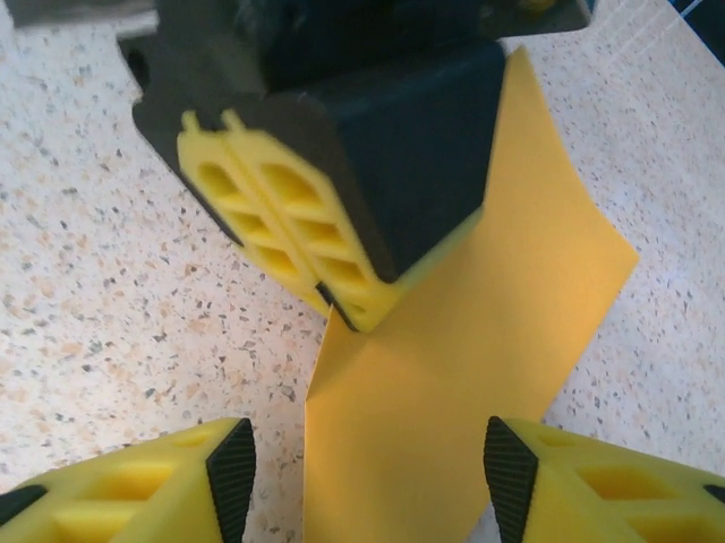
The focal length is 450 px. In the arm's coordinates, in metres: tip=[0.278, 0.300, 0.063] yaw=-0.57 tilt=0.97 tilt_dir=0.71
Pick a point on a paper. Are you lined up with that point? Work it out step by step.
Paper: at (389, 432)
Where the gripper would land, going straight down: (315, 454)
Offset right in the image ≈ 0.023 m
Offset up in the image ≈ 0.007 m
Image right, in the arm's axes = (cos(yaw), sin(yaw)) = (cos(-0.57), sin(-0.57)) = (0.842, -0.540)
Image up, in the arm's axes = (-sin(yaw), cos(yaw)) = (0.540, 0.842)
Move = offset right × image right + offset up × image up = 0.023 × (0.842, -0.540) + 0.007 × (0.540, 0.842) = (0.023, -0.007) m
Target = tip + move = (0.278, 0.300) + (0.023, -0.007) = (0.301, 0.293) m
Length of the move = √(0.023² + (-0.007)²) = 0.024 m
Lined up (within 0.02 m)? 0.024 ≥ 0.02, so no
